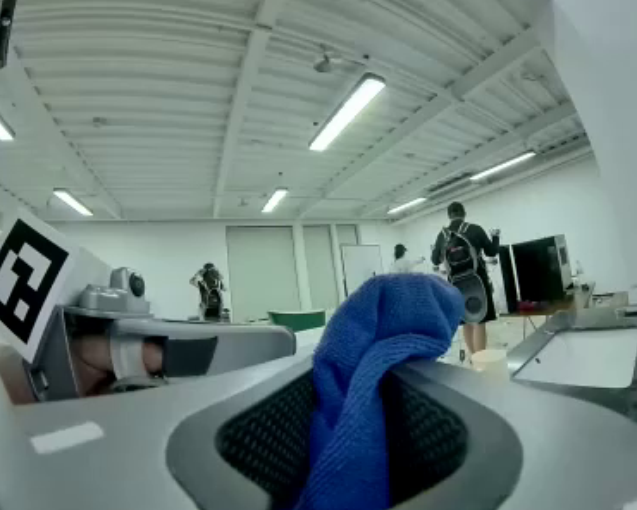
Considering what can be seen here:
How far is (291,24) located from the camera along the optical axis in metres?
1.45

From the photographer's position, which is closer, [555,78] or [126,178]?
[555,78]

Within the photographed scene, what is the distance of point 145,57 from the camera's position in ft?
4.96

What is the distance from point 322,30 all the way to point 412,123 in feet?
5.22

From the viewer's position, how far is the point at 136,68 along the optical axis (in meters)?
1.59

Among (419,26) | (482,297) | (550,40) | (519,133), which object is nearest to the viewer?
(550,40)

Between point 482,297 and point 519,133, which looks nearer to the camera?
point 482,297

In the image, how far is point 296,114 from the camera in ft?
8.45

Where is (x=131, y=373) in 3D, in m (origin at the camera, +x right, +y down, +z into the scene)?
(-0.107, 0.068, 0.130)

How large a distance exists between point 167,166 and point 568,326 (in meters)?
4.34

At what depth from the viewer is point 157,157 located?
10.100 feet

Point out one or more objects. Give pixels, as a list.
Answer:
- cloth (357, 429)

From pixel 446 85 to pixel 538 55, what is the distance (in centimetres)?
99.6

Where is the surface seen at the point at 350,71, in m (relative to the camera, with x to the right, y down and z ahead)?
(0.247, -1.622, 1.955)

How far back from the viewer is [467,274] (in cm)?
223.8

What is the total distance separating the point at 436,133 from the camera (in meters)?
3.11

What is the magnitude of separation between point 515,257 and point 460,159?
2918mm

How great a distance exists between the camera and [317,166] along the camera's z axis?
3.93m
